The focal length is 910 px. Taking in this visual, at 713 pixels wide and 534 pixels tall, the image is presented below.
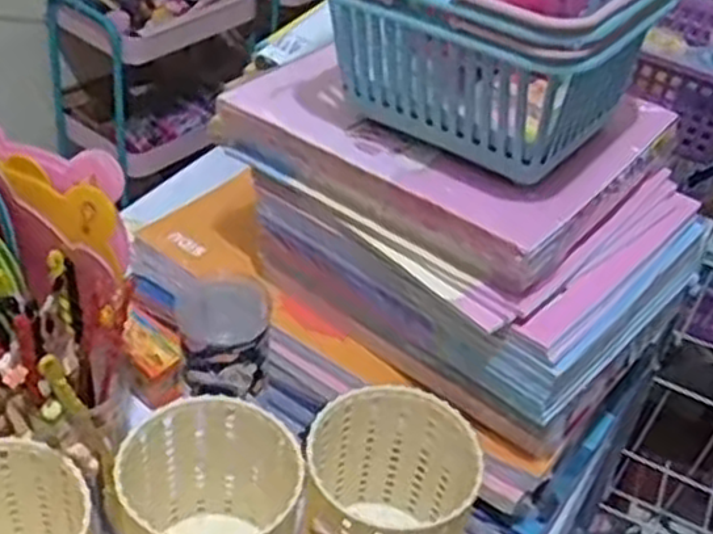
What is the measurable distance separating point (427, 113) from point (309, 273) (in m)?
0.131

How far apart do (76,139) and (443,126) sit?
1688 millimetres

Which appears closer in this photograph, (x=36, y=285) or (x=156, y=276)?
(x=36, y=285)

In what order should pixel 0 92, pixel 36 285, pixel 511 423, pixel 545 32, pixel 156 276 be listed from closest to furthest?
pixel 545 32, pixel 36 285, pixel 511 423, pixel 156 276, pixel 0 92

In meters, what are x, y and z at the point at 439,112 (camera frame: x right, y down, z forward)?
(0.042, -0.079, 0.455)

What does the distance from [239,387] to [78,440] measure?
0.308ft

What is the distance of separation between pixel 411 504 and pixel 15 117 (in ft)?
5.045

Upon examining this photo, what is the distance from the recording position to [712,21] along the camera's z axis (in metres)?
0.635

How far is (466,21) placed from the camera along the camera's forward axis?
39.5 cm

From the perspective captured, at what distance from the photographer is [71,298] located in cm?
43.0

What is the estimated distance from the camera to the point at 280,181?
1.697 ft

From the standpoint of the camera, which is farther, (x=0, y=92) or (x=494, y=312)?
(x=0, y=92)

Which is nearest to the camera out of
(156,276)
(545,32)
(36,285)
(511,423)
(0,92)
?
(545,32)

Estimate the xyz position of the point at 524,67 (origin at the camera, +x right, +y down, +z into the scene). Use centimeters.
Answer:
(7.3, -8.7, 39.2)

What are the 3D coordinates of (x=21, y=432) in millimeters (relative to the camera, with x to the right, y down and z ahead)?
(-155, 76, 423)

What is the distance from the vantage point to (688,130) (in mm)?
587

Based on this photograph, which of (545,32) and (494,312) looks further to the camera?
(494,312)

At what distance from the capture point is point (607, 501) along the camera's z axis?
115.5cm

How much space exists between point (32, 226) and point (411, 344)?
0.209m

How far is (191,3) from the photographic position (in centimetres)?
187.7

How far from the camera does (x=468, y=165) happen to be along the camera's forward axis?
461 millimetres

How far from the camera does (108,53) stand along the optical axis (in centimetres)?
177.3

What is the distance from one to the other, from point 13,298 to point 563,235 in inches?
10.16
